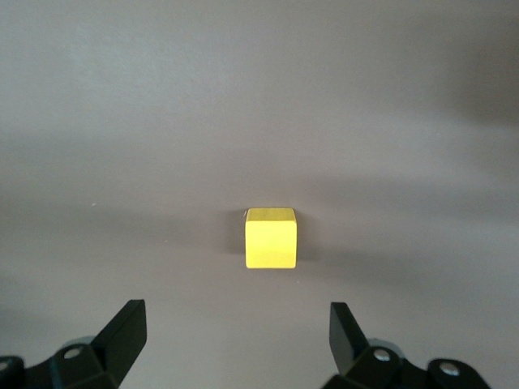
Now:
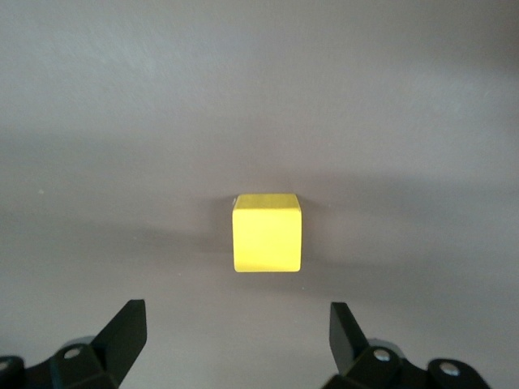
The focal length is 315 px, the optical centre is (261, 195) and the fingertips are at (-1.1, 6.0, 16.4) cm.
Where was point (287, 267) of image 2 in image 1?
[286, 265]
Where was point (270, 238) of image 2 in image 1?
[273, 242]
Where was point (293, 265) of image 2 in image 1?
[290, 263]
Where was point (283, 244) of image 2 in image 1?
[283, 247]
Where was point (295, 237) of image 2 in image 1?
[292, 242]
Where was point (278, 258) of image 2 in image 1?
[279, 259]
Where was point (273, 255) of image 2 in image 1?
[275, 256]
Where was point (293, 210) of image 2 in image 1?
[290, 221]
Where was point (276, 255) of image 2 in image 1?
[278, 257]
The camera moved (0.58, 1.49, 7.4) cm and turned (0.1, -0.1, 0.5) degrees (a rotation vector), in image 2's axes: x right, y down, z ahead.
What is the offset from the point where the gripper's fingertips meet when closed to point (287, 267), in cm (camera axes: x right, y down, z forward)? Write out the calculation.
In image 1: (286, 265)
Lens distortion: small
Without the rotation = (286, 265) rotated by (-0.1, 0.1, -0.5) degrees = (287, 265)
Shift in y = 265 - 267 = -2 px, too small to triangulate
Estimated depth ≈ 23.2 cm
Right of the camera = (x - centre x) · depth / focal length = (287 - 261) · 23.2 / 315 = 1.9 cm
Down from the camera = (y - centre y) · depth / focal length = (267 - 195) · 23.2 / 315 = 5.3 cm
From the fingertips = (right, down, depth) - fingertips = (1.9, 5.3, 23.2) - (-1.1, 6.0, 16.4) = (3.0, -0.7, 6.8) cm
Between the fingers? no
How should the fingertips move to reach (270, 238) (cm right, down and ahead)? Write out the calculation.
In image 1: (273, 242)
Lens distortion: small
Without the rotation = (273, 242) rotated by (-0.1, 0.1, -0.5) degrees = (274, 242)
Shift in x = 274 - 270 = 4 px, too small to triangulate
Estimated depth ≈ 22.7 cm
Right of the camera = (x - centre x) · depth / focal length = (270 - 261) · 22.7 / 315 = 0.6 cm
Down from the camera = (y - centre y) · depth / focal length = (238 - 195) · 22.7 / 315 = 3.1 cm
From the fingertips = (right, down, depth) - fingertips = (0.6, 3.1, 22.7) - (-1.1, 6.0, 16.4) = (1.7, -2.9, 6.3) cm
Between the fingers? no
